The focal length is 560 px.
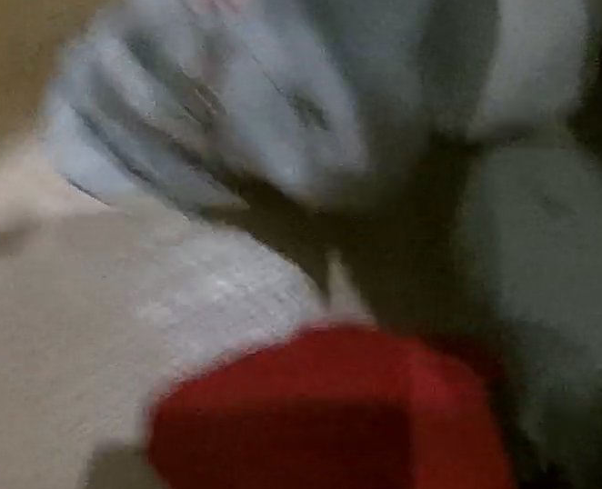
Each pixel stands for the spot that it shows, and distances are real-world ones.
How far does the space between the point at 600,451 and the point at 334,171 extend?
0.294 ft

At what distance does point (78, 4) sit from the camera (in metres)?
0.13

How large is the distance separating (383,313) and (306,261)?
25 mm

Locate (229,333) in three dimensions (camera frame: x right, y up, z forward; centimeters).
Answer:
(-1.9, -2.3, 14.3)

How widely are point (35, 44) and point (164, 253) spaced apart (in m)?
0.07

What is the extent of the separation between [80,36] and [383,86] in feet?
0.28

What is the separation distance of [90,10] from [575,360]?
0.15m

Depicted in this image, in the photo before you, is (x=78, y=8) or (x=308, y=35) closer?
(x=308, y=35)

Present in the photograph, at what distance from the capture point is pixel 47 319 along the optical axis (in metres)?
0.14

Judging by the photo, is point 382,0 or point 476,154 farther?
point 476,154

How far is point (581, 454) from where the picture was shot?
11.1cm

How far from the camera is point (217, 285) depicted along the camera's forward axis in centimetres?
14.7

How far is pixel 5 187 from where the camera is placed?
15.4 cm

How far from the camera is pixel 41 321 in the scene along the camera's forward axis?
0.14 meters

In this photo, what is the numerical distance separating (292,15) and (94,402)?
0.10m

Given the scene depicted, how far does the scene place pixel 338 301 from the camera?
0.15 meters

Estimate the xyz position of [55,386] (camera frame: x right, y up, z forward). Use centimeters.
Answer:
(-6.6, -3.5, 13.6)

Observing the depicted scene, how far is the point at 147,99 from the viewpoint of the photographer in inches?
5.22

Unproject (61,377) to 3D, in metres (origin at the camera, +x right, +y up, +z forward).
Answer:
(-0.064, -0.032, 0.137)

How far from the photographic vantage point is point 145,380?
13.8cm
